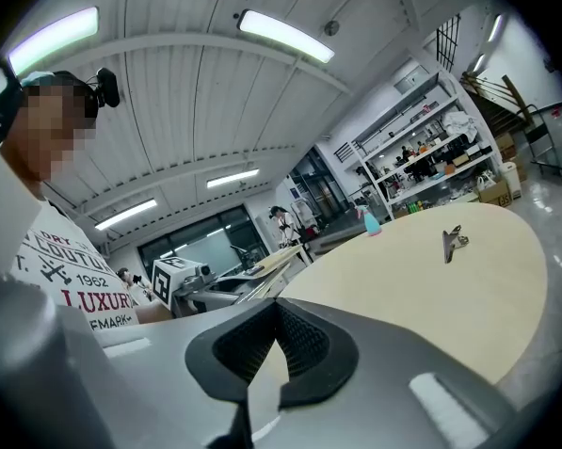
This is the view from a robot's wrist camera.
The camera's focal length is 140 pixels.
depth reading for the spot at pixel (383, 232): 0.684 meters
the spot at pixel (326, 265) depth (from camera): 0.738 meters
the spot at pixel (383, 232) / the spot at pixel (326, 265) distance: 0.365 meters
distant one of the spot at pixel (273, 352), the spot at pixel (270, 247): the spot at pixel (270, 247)
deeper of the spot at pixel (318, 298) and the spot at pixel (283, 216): the spot at pixel (283, 216)
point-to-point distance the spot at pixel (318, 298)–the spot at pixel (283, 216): 2.471 meters
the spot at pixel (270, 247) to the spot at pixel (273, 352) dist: 4.489 meters
